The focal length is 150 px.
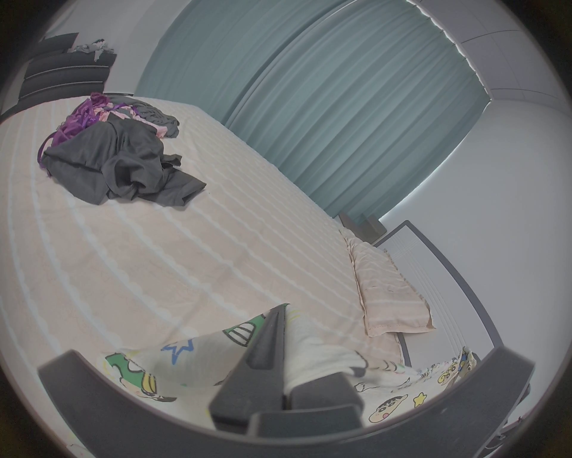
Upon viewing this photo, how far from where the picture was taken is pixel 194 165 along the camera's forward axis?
44.8 centimetres

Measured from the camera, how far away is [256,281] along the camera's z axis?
32.9 centimetres

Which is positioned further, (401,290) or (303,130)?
(303,130)

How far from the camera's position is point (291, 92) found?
3.337ft

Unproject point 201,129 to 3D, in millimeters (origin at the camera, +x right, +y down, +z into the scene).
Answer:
(-460, -548, 695)

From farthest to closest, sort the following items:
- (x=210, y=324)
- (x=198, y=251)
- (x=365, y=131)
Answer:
(x=365, y=131)
(x=198, y=251)
(x=210, y=324)

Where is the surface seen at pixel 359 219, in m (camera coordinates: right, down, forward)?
(0.800, -0.108, 1.575)

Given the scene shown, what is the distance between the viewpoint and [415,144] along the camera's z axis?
1.041 metres

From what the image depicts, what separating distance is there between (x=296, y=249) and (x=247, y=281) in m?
0.252

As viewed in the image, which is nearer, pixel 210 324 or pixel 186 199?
pixel 210 324

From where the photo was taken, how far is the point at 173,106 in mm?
684

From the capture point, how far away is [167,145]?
0.413 metres

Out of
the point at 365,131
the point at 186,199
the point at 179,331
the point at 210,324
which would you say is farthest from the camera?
the point at 365,131

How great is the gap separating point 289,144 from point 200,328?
1.394 metres

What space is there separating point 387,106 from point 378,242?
47.21 inches

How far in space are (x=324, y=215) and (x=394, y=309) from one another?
74.1cm

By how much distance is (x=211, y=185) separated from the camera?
44.4 cm

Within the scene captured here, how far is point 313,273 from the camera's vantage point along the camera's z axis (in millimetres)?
495

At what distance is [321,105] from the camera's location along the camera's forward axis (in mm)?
1044

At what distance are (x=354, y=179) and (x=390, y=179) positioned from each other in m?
0.367

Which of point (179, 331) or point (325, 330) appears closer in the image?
point (179, 331)

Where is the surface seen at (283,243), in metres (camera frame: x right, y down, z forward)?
(-0.005, 0.045, 0.502)

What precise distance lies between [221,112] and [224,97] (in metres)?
0.145
